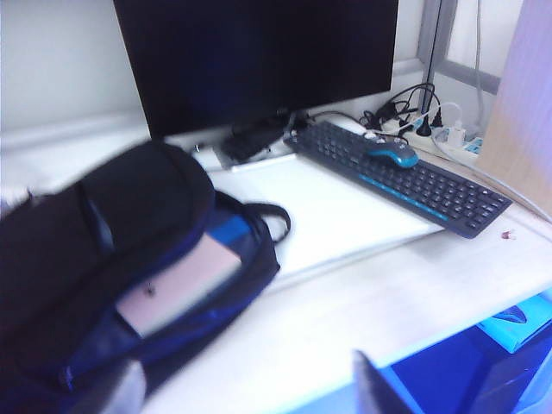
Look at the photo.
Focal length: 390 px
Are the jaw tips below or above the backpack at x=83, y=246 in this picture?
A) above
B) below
B

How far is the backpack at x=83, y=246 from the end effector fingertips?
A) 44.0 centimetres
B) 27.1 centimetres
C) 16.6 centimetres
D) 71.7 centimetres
A

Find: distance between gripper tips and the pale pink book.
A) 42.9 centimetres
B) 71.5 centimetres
A

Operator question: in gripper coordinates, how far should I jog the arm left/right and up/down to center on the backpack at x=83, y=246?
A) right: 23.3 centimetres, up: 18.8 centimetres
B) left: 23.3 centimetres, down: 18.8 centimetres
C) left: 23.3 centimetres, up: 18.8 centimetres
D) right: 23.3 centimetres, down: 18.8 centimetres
B

